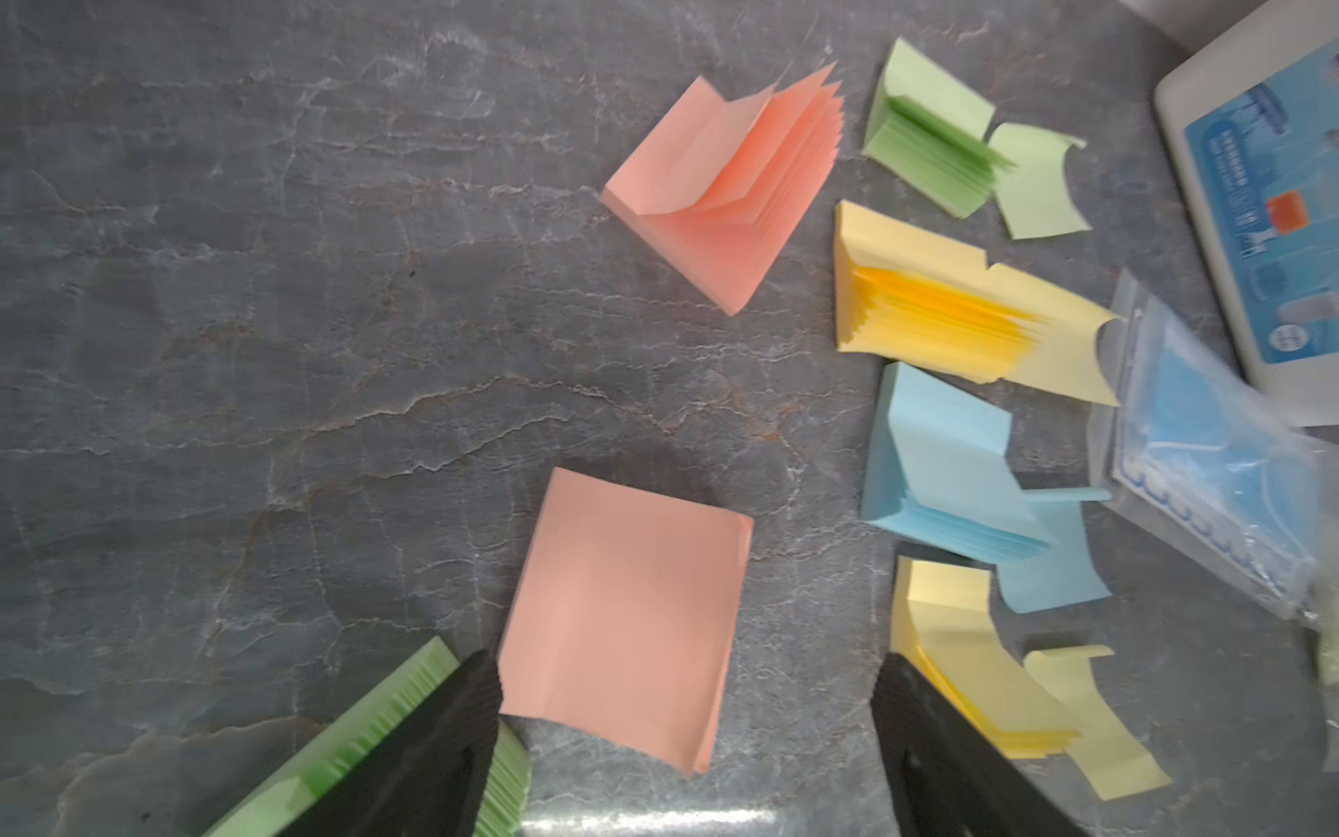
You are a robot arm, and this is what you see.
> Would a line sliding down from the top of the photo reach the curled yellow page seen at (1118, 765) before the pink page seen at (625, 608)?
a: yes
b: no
b
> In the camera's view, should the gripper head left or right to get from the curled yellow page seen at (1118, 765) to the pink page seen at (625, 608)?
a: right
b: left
b
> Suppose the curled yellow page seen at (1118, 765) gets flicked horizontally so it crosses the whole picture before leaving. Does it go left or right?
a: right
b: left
b
